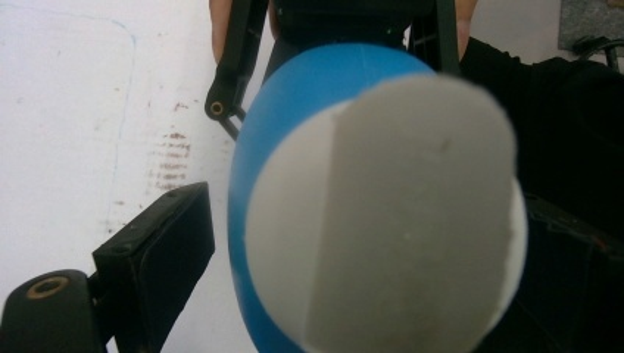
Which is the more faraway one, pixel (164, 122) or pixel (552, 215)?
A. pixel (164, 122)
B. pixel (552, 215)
A.

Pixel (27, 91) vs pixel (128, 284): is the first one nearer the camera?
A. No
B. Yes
A.

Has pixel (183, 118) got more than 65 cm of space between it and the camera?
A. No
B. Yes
A.

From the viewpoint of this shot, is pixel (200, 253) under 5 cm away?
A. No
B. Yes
A.

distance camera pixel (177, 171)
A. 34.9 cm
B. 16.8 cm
A.

